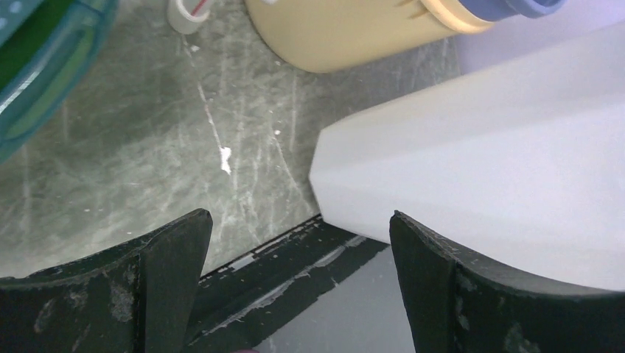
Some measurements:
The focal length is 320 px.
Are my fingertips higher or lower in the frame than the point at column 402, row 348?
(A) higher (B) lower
(A)
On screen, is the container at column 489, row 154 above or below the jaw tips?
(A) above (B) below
(A)
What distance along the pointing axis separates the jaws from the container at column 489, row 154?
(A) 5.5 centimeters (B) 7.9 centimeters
(B)
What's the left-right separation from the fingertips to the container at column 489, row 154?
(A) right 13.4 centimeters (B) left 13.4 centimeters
(A)
